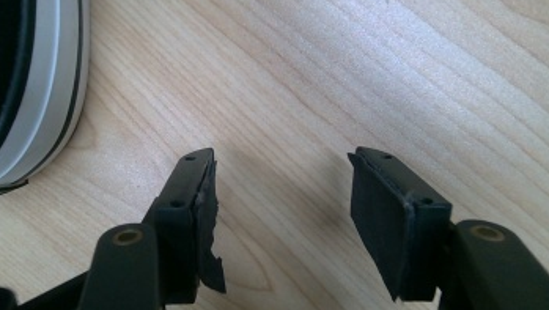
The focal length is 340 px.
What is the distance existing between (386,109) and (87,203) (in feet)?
0.341

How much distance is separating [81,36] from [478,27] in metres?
0.125

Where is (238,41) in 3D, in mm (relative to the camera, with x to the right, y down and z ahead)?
(-12, -37, 109)

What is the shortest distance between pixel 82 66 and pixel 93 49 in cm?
1.1

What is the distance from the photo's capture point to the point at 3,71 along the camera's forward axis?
0.236 feet

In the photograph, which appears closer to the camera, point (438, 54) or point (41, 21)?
point (41, 21)

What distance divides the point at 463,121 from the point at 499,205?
3.2cm

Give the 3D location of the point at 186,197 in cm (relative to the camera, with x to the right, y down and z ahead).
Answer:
(-1.8, 0.9, 6.9)

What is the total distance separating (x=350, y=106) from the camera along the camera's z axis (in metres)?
0.114

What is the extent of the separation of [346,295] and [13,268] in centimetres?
11.4

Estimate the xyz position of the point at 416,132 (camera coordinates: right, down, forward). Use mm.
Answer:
(47, -7, 116)

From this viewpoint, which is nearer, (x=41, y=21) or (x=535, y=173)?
(x=41, y=21)

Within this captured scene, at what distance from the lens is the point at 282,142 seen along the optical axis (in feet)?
0.371

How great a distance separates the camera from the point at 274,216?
0.378ft

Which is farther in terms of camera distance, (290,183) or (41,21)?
(290,183)

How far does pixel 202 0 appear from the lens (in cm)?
10.7

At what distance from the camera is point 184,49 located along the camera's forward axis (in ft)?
0.355

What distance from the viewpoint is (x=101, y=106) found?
108 millimetres

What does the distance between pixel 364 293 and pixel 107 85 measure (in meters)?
0.111

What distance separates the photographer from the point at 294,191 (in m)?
0.115

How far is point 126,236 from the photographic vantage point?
0.065 m
